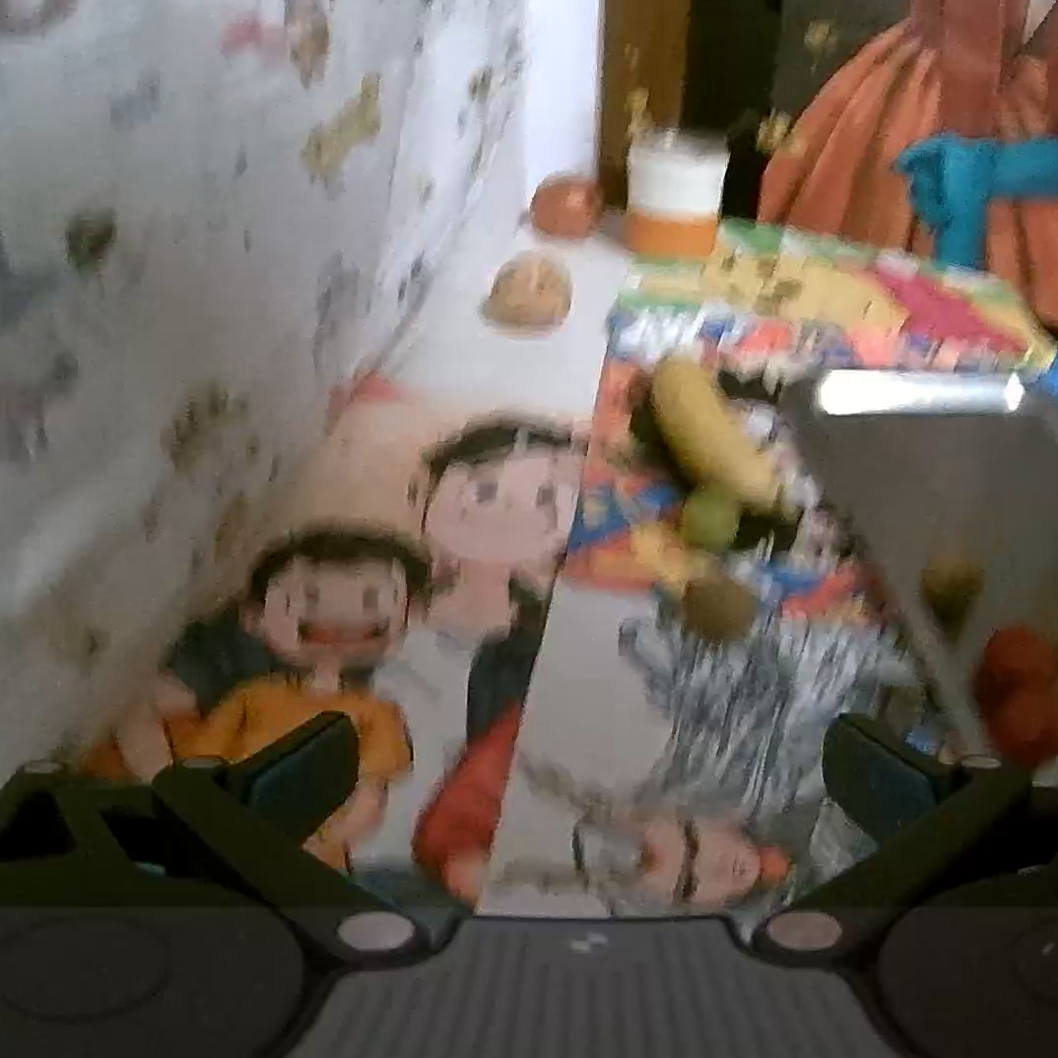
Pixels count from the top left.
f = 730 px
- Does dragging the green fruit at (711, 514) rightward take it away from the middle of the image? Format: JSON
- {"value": "yes"}
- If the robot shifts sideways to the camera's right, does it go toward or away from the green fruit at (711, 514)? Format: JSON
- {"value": "toward"}
